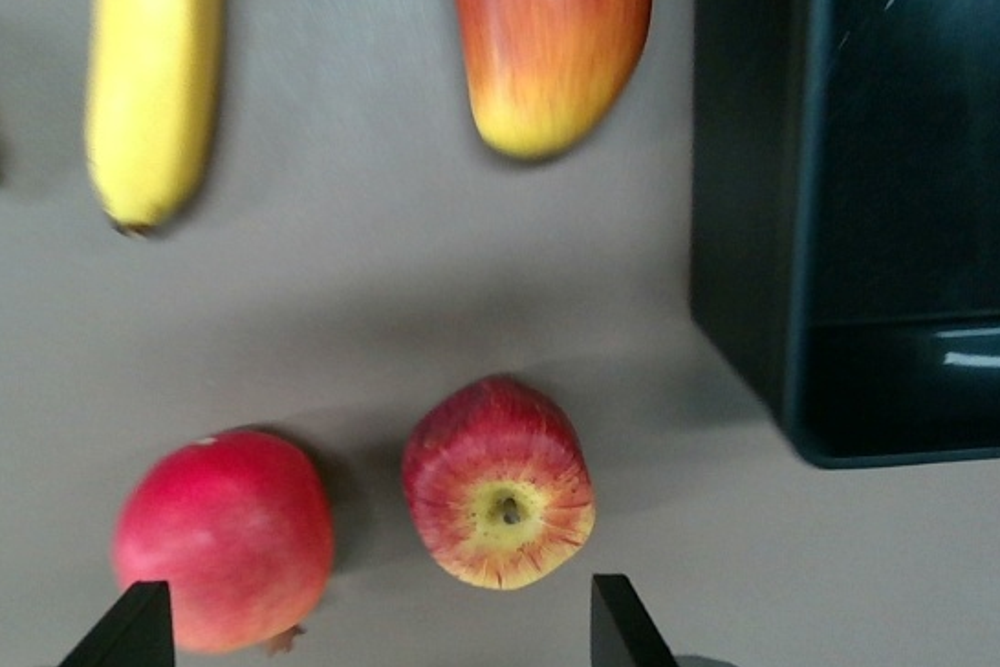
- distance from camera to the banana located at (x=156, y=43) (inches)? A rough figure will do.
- 9 in
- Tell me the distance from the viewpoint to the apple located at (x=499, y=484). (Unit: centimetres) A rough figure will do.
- 23 cm
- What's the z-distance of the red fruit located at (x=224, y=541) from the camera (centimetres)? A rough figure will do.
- 23 cm
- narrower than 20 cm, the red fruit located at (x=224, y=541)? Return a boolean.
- true
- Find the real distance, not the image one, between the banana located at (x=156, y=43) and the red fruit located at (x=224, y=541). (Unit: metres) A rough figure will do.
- 0.16 m
